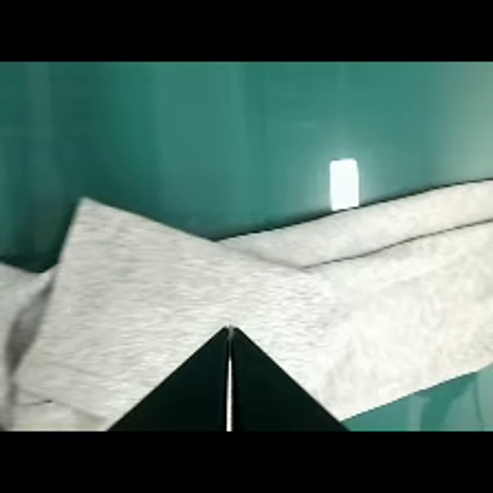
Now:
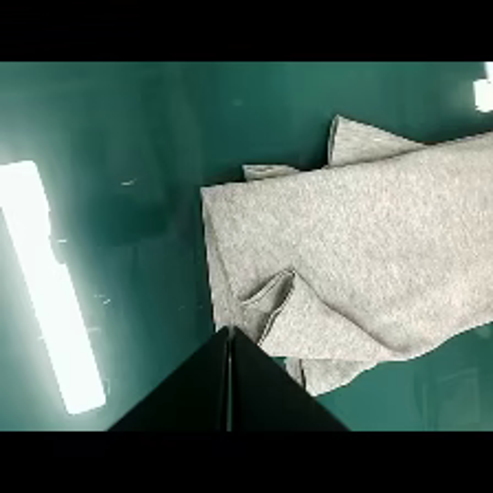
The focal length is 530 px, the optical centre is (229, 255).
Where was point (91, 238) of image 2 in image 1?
out of view
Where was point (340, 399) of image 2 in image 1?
out of view
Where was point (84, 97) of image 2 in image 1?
out of view
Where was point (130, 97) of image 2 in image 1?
out of view
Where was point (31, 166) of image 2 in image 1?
out of view
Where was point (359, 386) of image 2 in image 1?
out of view
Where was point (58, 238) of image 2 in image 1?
out of view
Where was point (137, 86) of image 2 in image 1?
out of view
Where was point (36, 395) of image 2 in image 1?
out of view
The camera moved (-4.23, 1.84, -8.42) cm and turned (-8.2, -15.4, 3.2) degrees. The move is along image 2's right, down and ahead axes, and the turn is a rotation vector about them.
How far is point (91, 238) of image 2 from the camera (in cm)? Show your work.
In image 1: out of view, so can't triangulate
Depth by eye ≈ 35.1 cm
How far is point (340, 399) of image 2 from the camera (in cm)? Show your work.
In image 1: out of view, so can't triangulate
Depth by eye ≈ 42.3 cm
